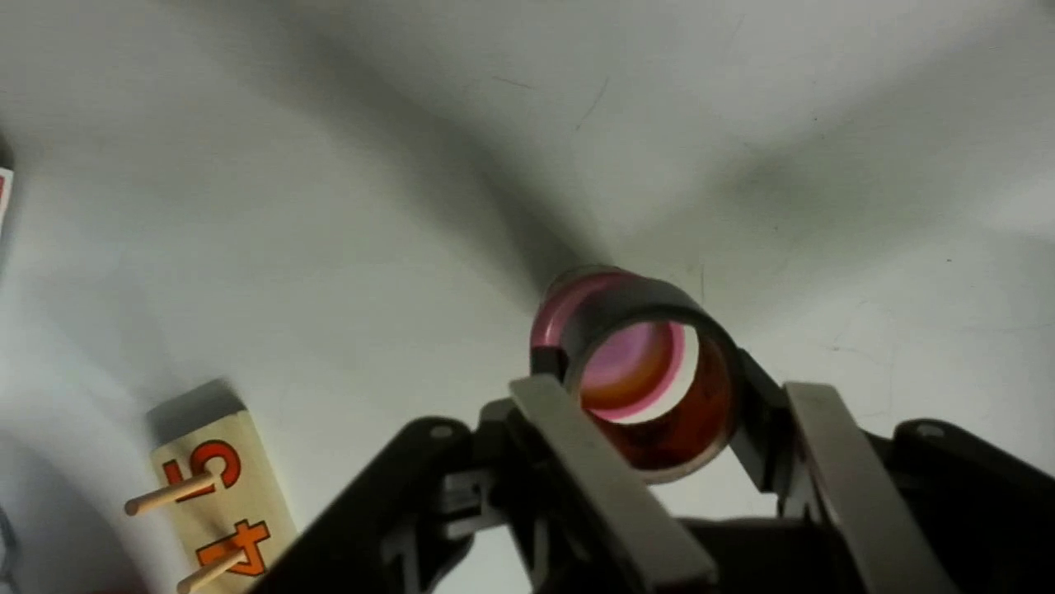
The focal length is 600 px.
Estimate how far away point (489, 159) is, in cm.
31.3
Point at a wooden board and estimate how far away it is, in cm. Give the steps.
Position in the image: (232, 516)
Opposite edges: (174, 527), (278, 487)
Span in pixels = √((278 − 174)² + (527 − 487)²) = 111 px
Actual span ≈ 5.7 cm
Distance from the camera = focal length × actual span / span in pixels = 600 × 5.7 / 111 = 30.8 cm
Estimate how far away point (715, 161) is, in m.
0.299
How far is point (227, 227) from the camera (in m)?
0.329
